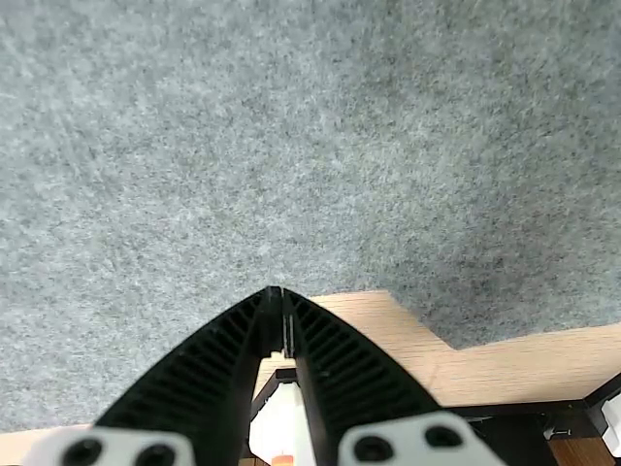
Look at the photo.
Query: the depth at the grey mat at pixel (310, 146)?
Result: Roughly 24 cm.
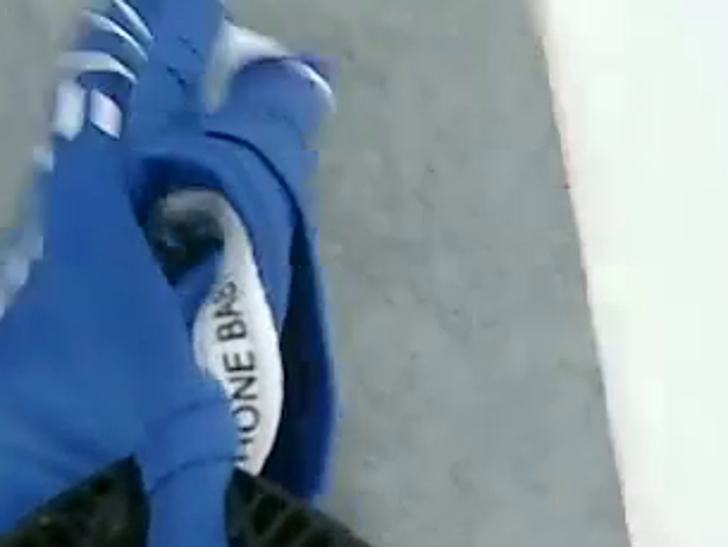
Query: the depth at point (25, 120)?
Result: Roughly 37 cm.
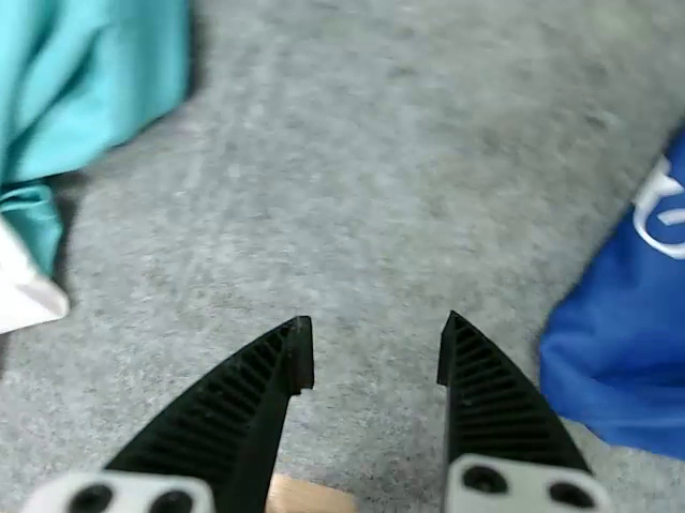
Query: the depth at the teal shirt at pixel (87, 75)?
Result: Roughly 16 cm.
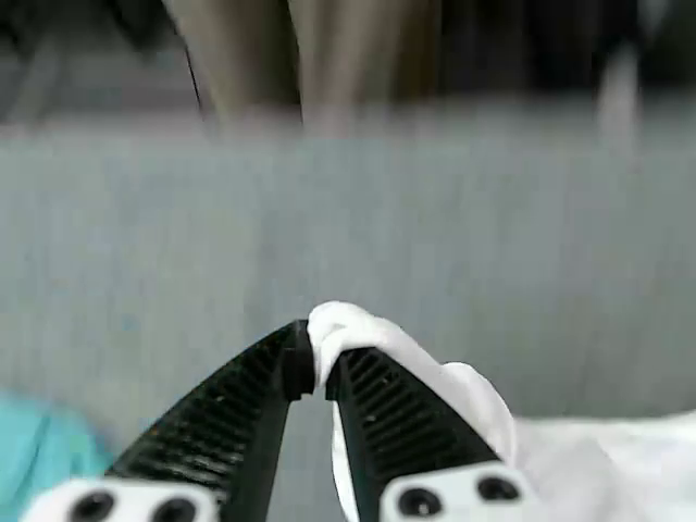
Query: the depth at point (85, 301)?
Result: Roughly 45 cm.
